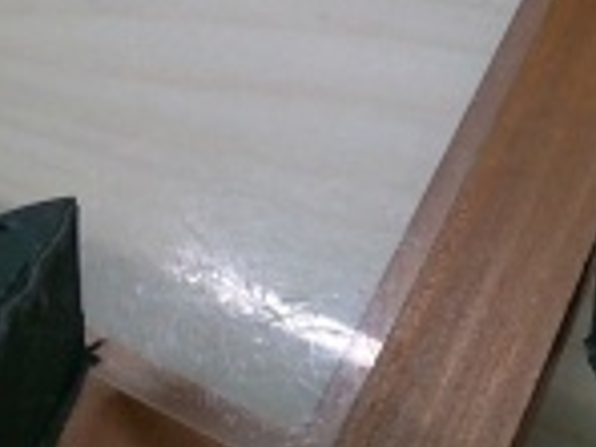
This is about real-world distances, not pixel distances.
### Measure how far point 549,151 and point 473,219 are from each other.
1.3 cm

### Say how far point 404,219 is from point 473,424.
6.3 cm

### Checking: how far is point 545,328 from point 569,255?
0.9 cm

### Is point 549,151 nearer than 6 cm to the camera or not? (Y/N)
N

